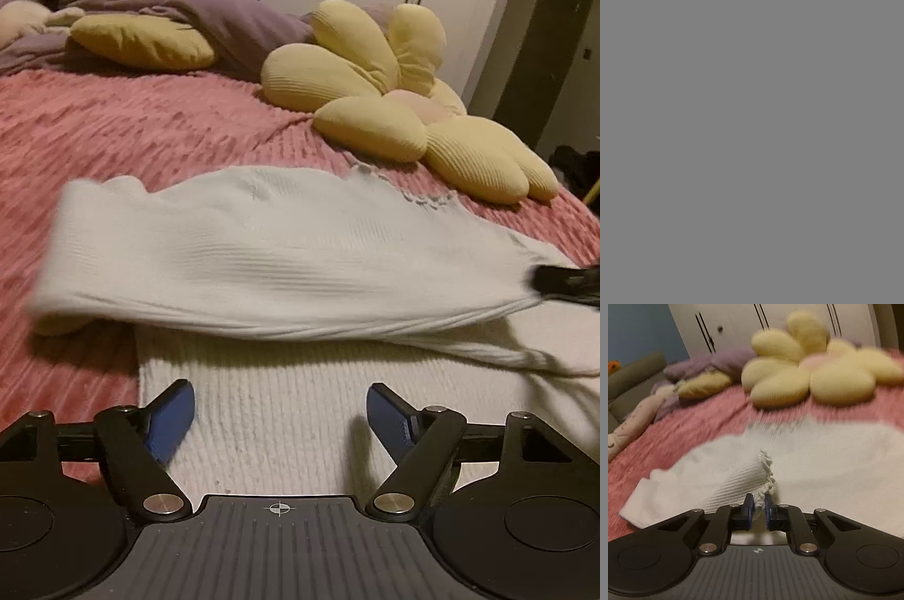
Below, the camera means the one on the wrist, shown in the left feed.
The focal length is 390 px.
Q: I want to know how far the white ribbed knit sweater @ column 277, row 264 is from the camera. Measure in millimetres.
A: Roughly 194 mm.
Q: Which has more distance from the camera: the spot at pixel column 354, row 199 or the spot at pixel column 124, row 389?
A: The more distant is the spot at pixel column 354, row 199.
Q: The spot at pixel column 553, row 48 is how far from the camera? Measure in millimetres.
A: 2357 mm.
Q: How far back from the lens is the spot at pixel column 172, row 206? Measure in millimetres.
A: 219 mm, roughly.
Q: Is the distance from the camera to the spot at pixel column 8, row 132 greater than the distance to the spot at pixel column 66, row 223? True or false?
A: true
